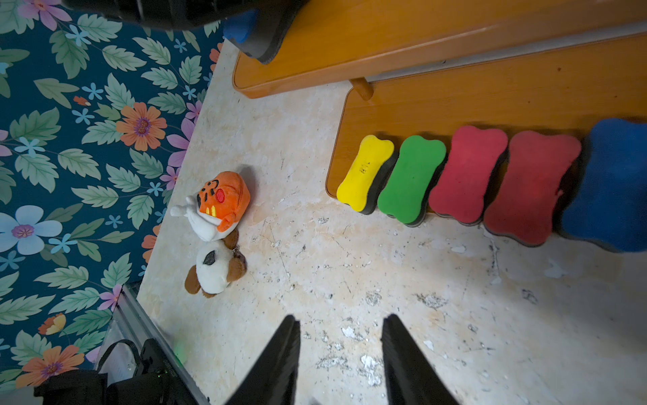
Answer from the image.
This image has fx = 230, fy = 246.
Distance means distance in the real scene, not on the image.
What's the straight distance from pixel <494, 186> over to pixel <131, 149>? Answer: 714 mm
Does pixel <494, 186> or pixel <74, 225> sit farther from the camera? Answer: pixel <74, 225>
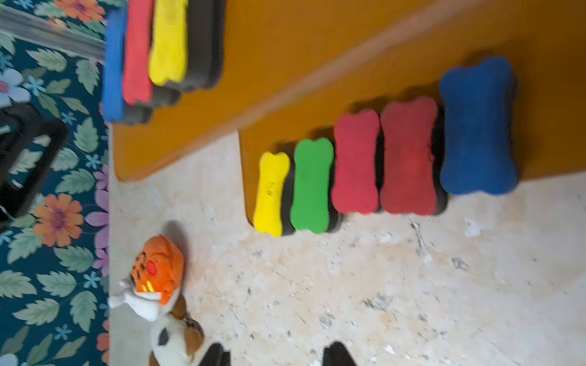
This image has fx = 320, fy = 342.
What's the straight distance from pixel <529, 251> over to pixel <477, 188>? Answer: 48 mm
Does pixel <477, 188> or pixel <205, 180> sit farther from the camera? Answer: pixel <205, 180>
